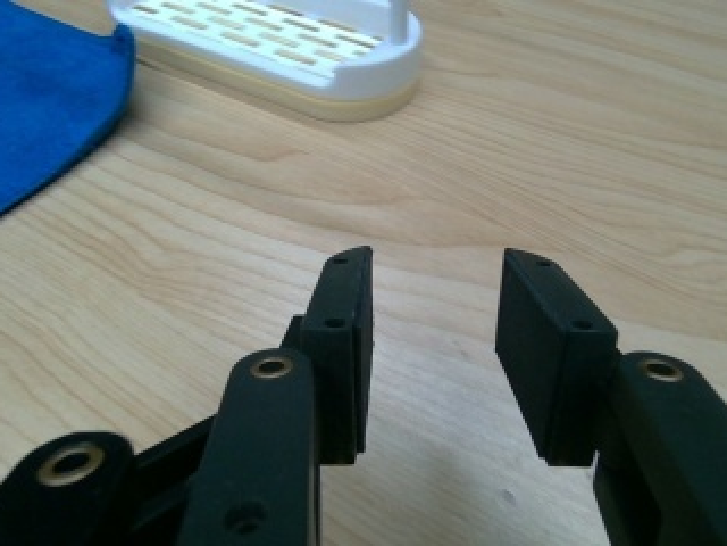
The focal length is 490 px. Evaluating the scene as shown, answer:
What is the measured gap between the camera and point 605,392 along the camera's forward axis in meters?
0.072

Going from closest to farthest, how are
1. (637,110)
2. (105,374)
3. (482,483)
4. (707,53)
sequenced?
(482,483)
(105,374)
(637,110)
(707,53)

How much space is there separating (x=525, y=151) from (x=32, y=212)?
7.60 inches

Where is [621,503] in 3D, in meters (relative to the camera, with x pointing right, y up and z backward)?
(0.035, -0.032, -0.065)

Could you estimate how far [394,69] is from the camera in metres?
0.204

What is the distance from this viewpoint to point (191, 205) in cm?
18.9

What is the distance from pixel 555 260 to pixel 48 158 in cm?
20.0

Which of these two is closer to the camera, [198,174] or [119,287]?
[119,287]

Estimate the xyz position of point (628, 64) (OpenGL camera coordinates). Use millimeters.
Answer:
(137, 107, -244)

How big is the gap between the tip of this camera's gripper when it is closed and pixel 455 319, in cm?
4.7

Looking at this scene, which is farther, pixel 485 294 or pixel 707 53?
pixel 707 53

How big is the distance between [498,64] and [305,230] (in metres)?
0.142

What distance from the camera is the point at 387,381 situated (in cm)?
14.4

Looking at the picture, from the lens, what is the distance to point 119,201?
19.1 cm

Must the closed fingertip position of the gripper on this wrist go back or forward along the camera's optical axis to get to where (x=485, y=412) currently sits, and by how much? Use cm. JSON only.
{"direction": "forward", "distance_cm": 2.6}

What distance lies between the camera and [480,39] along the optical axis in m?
0.260

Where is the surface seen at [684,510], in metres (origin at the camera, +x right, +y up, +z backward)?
(0.034, -0.025, -0.050)

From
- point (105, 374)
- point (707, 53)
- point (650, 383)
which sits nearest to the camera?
point (650, 383)

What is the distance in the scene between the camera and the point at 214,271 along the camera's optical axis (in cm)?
17.0

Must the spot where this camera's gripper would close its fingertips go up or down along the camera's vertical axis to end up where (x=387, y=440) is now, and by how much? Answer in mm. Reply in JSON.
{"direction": "down", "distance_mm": 37}

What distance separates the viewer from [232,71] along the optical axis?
0.743ft

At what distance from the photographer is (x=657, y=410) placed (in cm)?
6.0

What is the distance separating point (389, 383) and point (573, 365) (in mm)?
77

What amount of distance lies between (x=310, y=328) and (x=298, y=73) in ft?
0.544

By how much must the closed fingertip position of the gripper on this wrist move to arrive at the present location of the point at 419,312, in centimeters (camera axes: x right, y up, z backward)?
(0.2, -0.4, -4.6)

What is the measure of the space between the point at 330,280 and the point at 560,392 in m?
0.043

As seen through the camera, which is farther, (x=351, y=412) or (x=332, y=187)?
(x=332, y=187)
